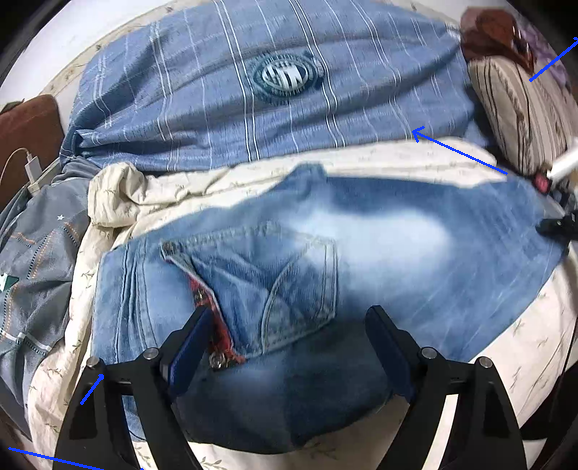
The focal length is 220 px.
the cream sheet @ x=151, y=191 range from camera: 0.32 m
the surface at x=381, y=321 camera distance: 0.09 m
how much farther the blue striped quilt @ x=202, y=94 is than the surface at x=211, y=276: 0.16 m
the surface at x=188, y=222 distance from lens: 0.19 m
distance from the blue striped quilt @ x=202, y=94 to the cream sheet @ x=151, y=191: 0.20 m
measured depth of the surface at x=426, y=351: 0.07 m
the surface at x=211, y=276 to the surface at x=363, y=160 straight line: 0.30 m
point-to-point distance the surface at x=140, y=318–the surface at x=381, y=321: 0.16 m
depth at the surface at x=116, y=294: 0.15 m
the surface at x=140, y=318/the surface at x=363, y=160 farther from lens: the surface at x=363, y=160
